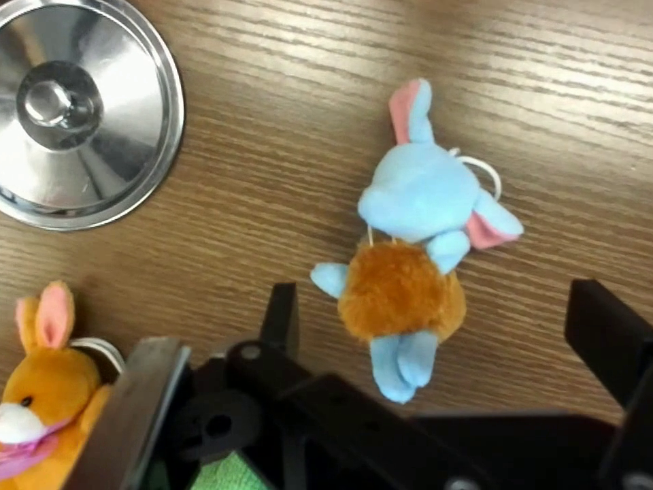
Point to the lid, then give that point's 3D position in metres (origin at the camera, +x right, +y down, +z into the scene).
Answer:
[64,112], at (-0.105, -0.053, 0.206)

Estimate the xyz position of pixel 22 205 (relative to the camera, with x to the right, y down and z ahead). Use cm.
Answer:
(-12.5, -1.6, 21.3)

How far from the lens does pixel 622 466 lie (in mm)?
70

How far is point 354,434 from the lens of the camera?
0.080 metres

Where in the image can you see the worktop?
(241, 198)

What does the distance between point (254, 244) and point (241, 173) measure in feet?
0.096

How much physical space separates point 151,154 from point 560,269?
172mm

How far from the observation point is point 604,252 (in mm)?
195

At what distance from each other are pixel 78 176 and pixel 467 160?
15.8 cm

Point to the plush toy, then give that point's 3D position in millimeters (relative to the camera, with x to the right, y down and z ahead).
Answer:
(400, 289), at (25, 15, 167)

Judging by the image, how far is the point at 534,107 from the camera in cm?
19.3

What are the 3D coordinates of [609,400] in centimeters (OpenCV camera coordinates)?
(11.5, 6.4, 19.9)

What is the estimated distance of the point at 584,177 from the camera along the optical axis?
19.3 cm

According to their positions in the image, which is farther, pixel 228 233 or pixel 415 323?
pixel 228 233

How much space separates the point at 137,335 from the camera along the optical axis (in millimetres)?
214

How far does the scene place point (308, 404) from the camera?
0.292 ft

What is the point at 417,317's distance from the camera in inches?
6.57

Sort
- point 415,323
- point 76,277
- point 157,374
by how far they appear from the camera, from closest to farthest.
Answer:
point 157,374 → point 415,323 → point 76,277

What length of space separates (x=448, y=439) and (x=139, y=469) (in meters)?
0.051

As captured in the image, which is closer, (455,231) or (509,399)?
(455,231)
